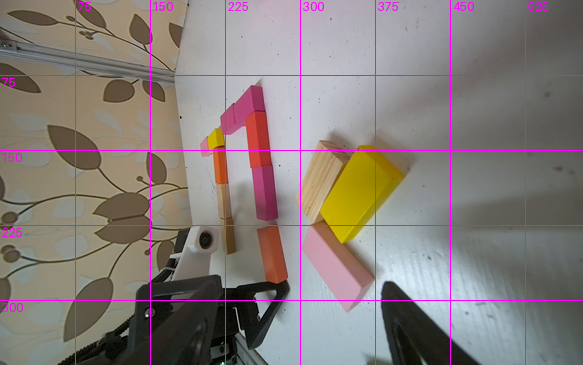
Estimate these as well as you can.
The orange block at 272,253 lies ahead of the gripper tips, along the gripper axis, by 107 millimeters.
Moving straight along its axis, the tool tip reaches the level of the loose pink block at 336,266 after 47 millimeters.
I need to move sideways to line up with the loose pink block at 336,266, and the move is 30 millimeters to the right.
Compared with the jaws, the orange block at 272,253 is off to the left.
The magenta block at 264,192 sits 229 millimeters from the camera.
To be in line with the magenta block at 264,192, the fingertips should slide 35 millimeters to the left.
